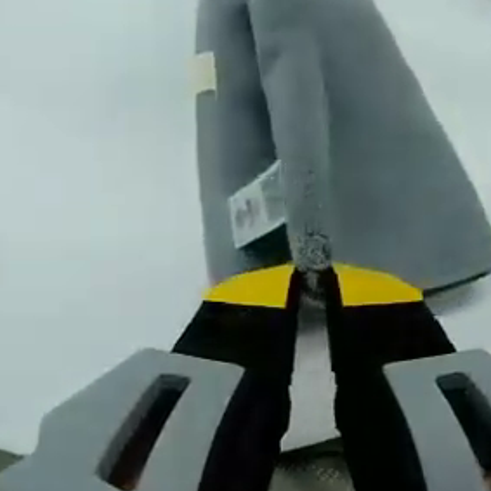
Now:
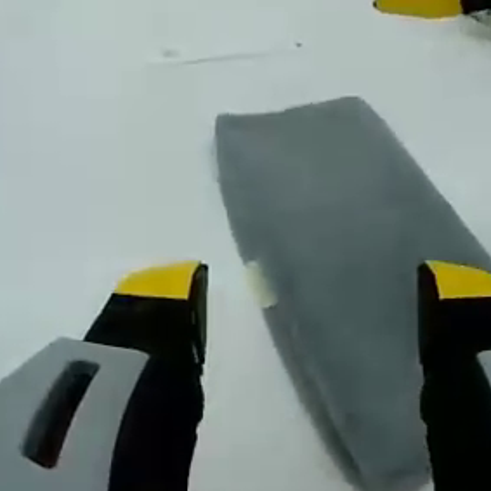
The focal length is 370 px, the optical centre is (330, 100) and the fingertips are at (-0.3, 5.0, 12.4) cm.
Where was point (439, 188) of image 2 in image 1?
[416, 73]
